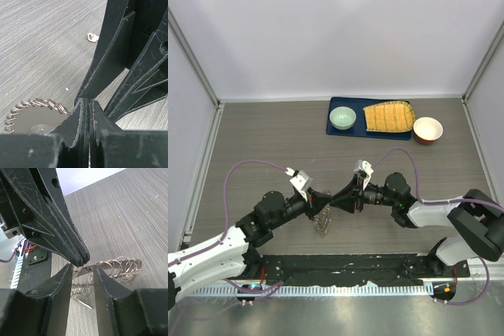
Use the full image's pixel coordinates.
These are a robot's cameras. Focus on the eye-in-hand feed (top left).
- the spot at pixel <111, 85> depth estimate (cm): 36
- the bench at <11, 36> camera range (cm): 35
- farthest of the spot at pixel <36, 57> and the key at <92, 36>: key at <92, 36>
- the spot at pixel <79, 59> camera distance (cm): 36
